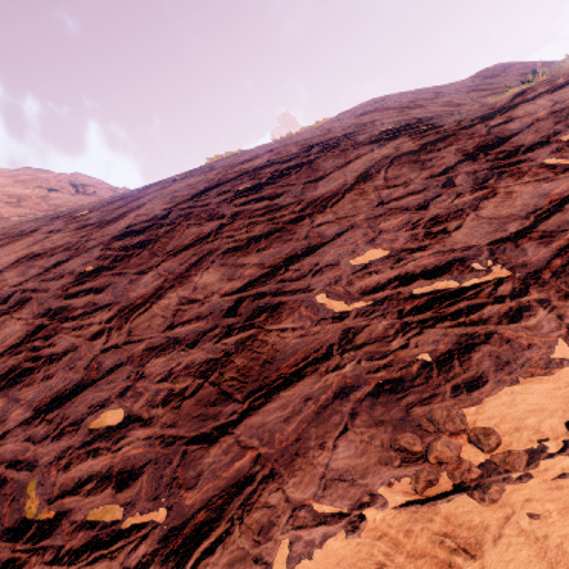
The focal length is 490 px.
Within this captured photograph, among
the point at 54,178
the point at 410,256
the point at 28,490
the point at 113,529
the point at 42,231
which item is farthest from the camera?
the point at 54,178

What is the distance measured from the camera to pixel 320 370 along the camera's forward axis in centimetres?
381

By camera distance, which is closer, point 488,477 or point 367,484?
point 488,477

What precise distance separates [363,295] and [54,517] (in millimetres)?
3077

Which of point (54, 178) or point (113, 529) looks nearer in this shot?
point (113, 529)

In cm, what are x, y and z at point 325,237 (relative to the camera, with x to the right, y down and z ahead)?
(47, -58, 598)

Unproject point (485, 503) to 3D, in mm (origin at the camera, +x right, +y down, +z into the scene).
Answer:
(836, 921, 2171)

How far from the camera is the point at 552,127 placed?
20.8 ft

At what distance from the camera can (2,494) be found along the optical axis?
411 cm

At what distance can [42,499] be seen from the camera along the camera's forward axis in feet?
12.5

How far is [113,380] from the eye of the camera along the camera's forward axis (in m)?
4.98

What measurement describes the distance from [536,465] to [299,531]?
1.16m

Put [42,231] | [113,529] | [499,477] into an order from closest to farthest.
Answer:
[499,477], [113,529], [42,231]

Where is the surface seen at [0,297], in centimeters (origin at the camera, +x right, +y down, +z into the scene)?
(-491, 22, 808)

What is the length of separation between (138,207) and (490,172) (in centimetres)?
673

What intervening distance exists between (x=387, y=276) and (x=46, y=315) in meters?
5.03

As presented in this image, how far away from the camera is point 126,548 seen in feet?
9.98

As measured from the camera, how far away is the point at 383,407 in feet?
10.3

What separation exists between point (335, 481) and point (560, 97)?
6.79 m

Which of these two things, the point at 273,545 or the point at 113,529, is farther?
the point at 113,529

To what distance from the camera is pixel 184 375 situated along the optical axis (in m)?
4.56

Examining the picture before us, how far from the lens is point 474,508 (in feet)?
7.11

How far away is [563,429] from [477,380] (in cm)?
62
